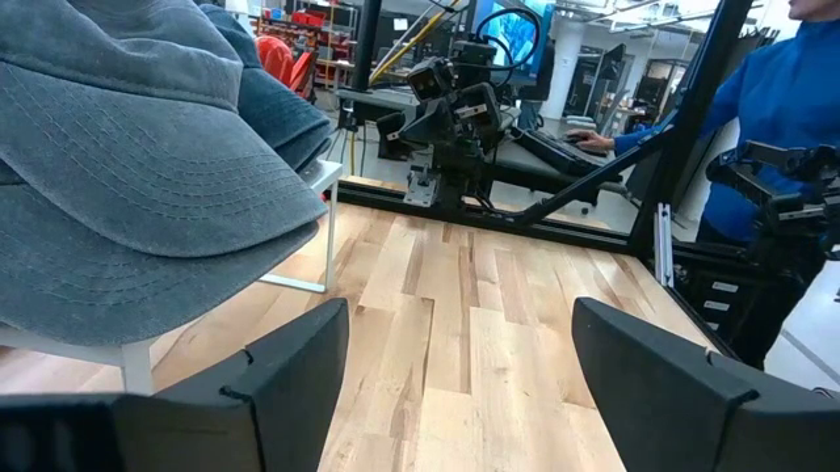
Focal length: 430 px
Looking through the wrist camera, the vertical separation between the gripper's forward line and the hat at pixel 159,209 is 7 mm up.
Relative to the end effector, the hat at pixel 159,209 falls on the left.
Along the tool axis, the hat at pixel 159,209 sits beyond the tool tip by 76 mm.
